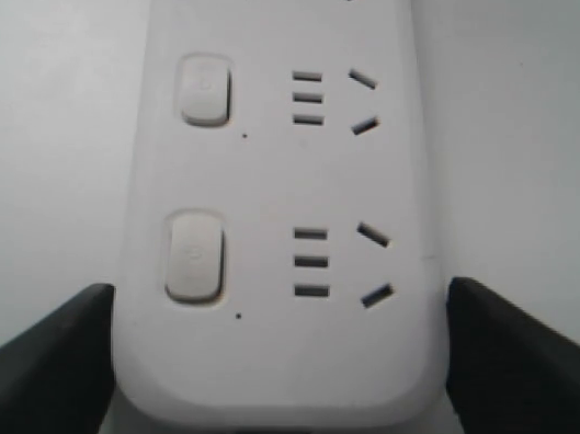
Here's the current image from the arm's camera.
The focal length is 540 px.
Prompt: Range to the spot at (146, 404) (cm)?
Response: Roughly 10.2 cm.

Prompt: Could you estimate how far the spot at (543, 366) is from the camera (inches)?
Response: Roughly 3.3 in.

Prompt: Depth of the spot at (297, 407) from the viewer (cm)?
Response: Roughly 10.4 cm.

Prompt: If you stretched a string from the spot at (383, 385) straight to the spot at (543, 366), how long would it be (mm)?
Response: Roughly 32 mm.

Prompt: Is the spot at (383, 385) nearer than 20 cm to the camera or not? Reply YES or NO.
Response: YES.

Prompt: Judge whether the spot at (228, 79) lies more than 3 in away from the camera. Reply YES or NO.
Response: YES.

